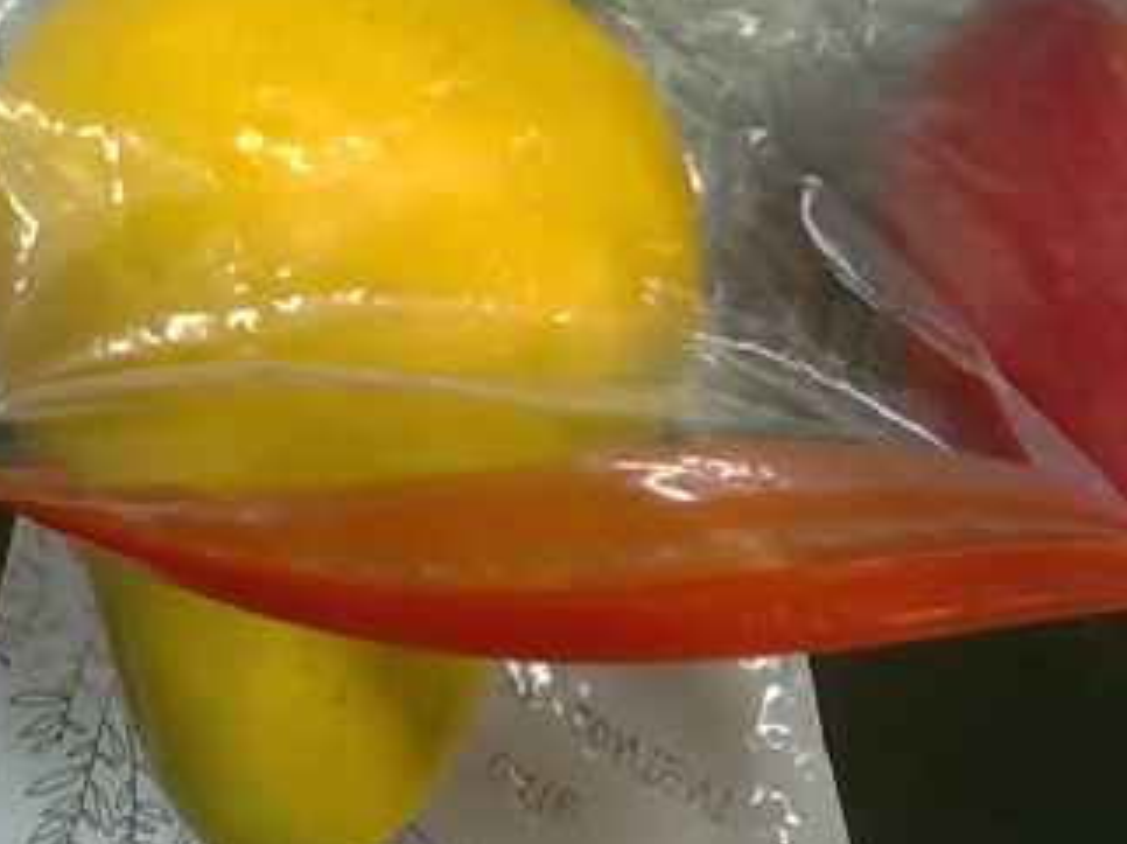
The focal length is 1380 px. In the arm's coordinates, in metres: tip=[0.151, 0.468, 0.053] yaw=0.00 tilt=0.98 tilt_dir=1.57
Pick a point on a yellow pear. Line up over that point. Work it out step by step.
Yellow pear: at (316, 250)
Where the gripper would land: (390, 441)
Offset right in the image ≈ -0.006 m
Offset up in the image ≈ 0.017 m
Image right, in the arm's axes = (cos(yaw), sin(yaw)) = (cos(0.00), sin(0.00)) = (1.000, 0.000)
Image up, in the arm's axes = (-sin(yaw), cos(yaw)) = (0.000, 1.000)
Move = offset right · image right + offset up · image up = -0.006 · (1.000, 0.000) + 0.017 · (0.000, 1.000) = (-0.006, 0.017) m
New position = tip + move = (0.151, 0.468) + (-0.006, 0.017) = (0.145, 0.485) m
Length of the move = √((-0.006)² + 0.017²) = 0.018 m
Lined up already (within 0.02 m)? 0.018 < 0.02, so yes
